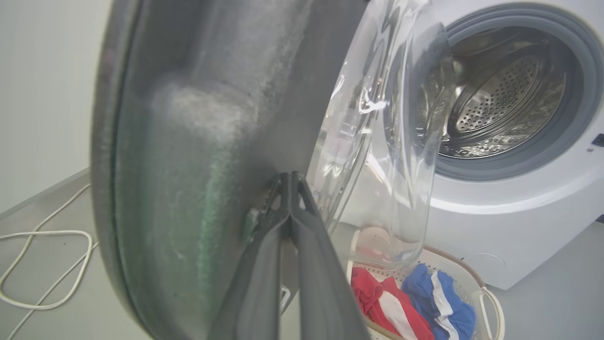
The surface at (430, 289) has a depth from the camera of 0.516 m.
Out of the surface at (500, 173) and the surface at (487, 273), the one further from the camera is the surface at (487, 273).
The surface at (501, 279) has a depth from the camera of 0.604 m.
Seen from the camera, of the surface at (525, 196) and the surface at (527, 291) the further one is the surface at (527, 291).
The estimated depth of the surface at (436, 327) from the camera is 0.473 m.
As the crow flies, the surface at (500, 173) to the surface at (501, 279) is 0.337 m.
